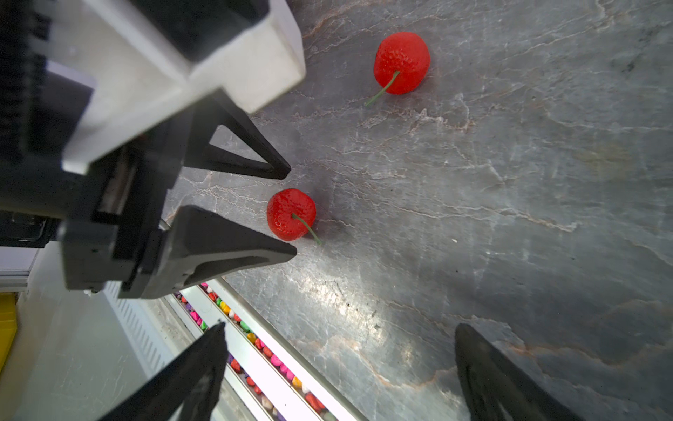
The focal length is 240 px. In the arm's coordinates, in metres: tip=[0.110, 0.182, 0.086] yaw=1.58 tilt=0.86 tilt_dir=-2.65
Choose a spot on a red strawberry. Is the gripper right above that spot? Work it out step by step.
Red strawberry: at (291, 209)
Spot straight below the gripper: (390, 310)
Error right in the image ≈ -0.065 m
Error up in the image ≈ 0.068 m
Image right, in the arm's axes = (cos(yaw), sin(yaw)) = (cos(1.58), sin(1.58)) = (-0.009, 1.000)
Image up, in the arm's axes = (-sin(yaw), cos(yaw)) = (-1.000, -0.009)
Move = error right · image right + error up · image up = -0.065 · (-0.009, 1.000) + 0.068 · (-1.000, -0.009) = (-0.067, -0.066) m
Target = tip + move = (0.110, 0.182) + (-0.067, -0.066) = (0.043, 0.116) m
Distance to move = √((-0.067)² + (-0.066)²) = 0.094 m
Lined up (within 0.02 m)? 0.094 ≥ 0.02, so no
